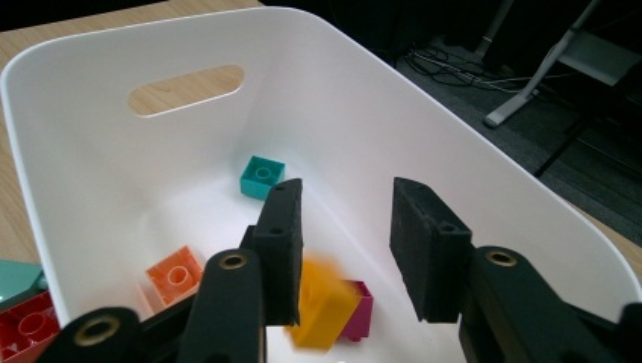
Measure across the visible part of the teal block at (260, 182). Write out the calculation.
Real size ≈ 3.7 cm
Edge pixels: (256, 199), (267, 159)
Size in the image = sqrt((267 - 256)^2 + (199 - 159)^2) = 41 px
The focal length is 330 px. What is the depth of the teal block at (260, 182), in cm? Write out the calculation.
Depth = focal length * real size / size in the image = 330 * 3.7 / 41 = 29.8 cm
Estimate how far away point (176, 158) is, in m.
0.262
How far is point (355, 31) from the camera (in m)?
1.567
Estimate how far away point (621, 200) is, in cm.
142.9
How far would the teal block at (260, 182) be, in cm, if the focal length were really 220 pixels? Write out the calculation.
Depth = focal length * real size / size in the image = 220 * 3.7 / 41 = 19.9 cm
